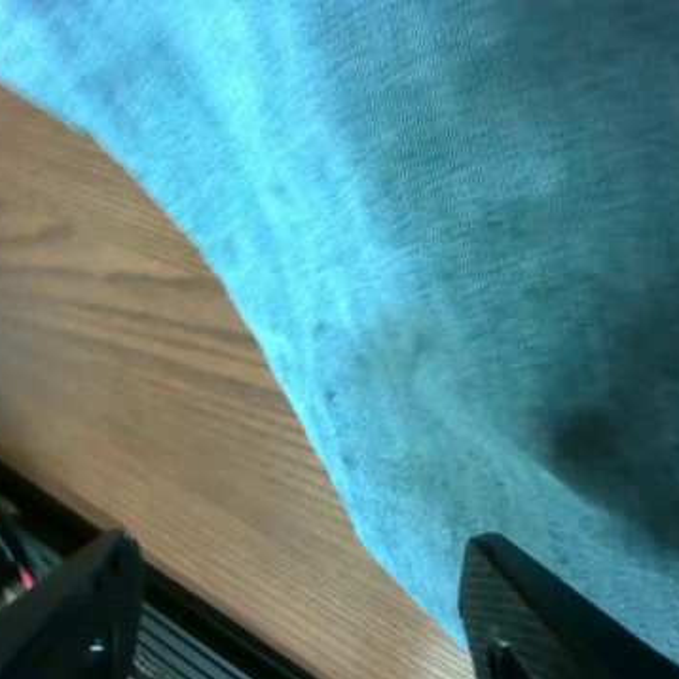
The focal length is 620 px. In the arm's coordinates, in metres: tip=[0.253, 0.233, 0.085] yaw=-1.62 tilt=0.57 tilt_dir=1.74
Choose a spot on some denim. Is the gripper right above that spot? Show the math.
Denim: pixel (446, 171)
Where the gripper would land: (465, 349)
Offset right in the image ≈ -0.011 m
Offset up in the image ≈ 0.042 m
Image right, in the arm's axes = (cos(yaw), sin(yaw)) = (cos(-1.62), sin(-1.62)) = (-0.049, -0.999)
Image up, in the arm's axes = (-sin(yaw), cos(yaw)) = (0.999, -0.049)
Move = offset right * image right + offset up * image up = -0.011 * (-0.049, -0.999) + 0.042 * (0.999, -0.049) = (0.042, 0.009) m
New position = tip + move = (0.253, 0.233) + (0.042, 0.009) = (0.295, 0.242) m
Distance to move = sqrt(0.042^2 + 0.009^2) = 0.043 m
Lined up (within 0.02 m)? 0.043 >= 0.02, so no
